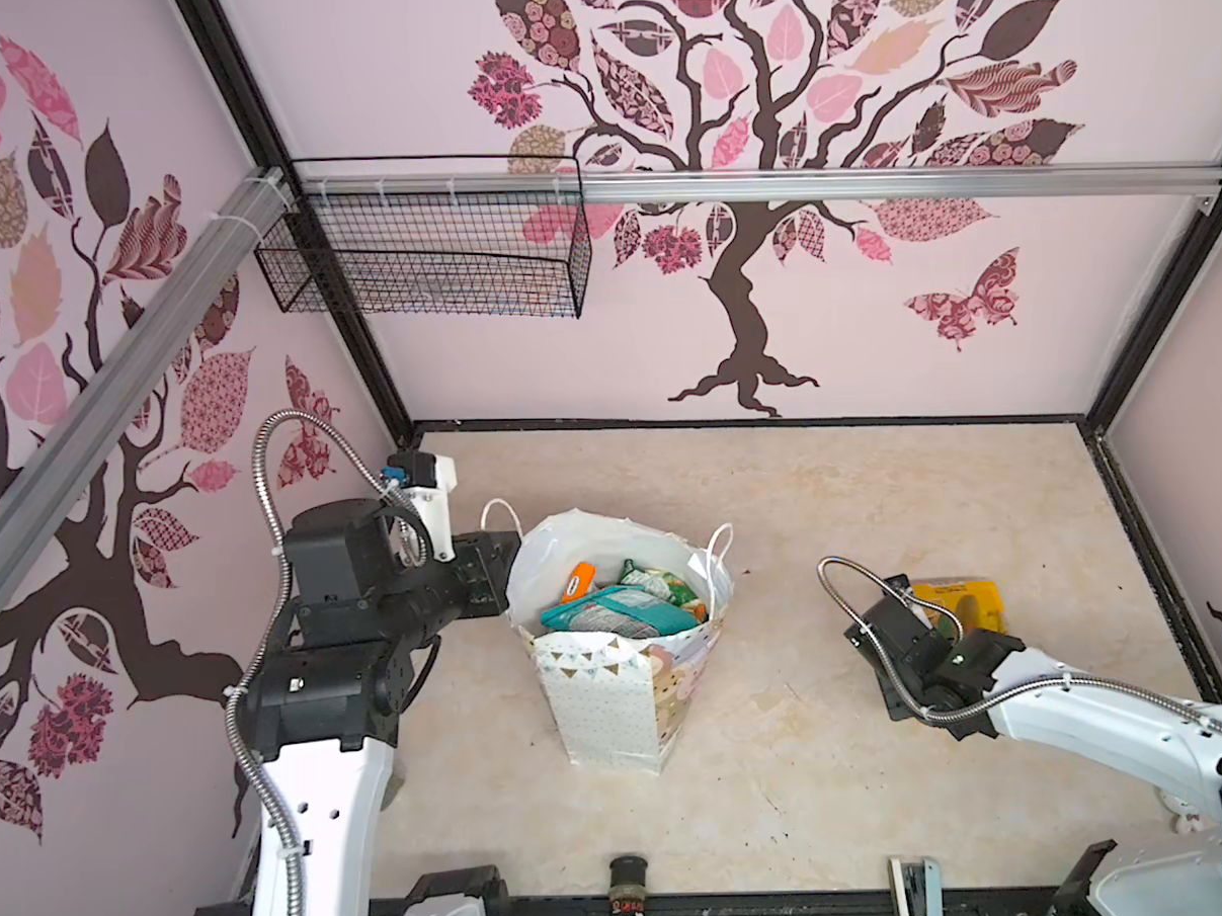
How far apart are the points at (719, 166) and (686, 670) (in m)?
0.63
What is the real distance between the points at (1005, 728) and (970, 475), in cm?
63.9
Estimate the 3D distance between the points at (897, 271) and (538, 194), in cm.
51.5
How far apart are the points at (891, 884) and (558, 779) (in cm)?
39.0
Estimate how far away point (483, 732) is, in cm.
90.6
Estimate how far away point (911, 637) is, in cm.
68.1
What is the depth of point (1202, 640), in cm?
103.6
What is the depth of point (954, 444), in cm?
121.8
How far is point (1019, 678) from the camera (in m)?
0.58
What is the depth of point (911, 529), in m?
1.10
